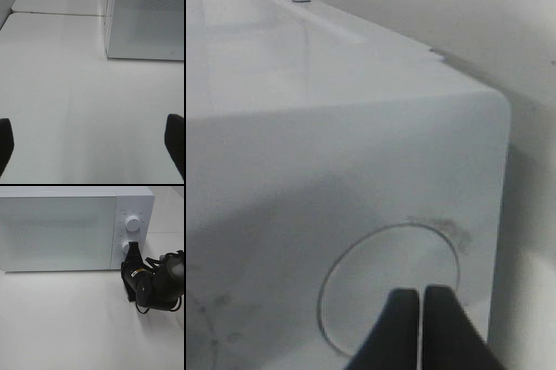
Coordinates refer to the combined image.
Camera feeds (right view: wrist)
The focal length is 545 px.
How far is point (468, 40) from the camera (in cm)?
17.2
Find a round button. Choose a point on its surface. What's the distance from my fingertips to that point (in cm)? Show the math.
Where the fingertips would meet: at (417, 326), depth ≈ 12.0 cm
Round button: at (357, 298), depth ≈ 13.0 cm
Forward = object depth - fingertip depth = 13.0 - 12.0 = 1.0 cm
Right of the fingertips ≈ -1.4 cm
Down from the fingertips ≈ -0.4 cm
Distance = sqrt(forward^2 + right^2 + down^2) = sqrt(1.0^2 + (-1.4)^2 + (-0.4)^2) = 1.8 cm
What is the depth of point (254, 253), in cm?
11.5
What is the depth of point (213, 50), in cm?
15.4
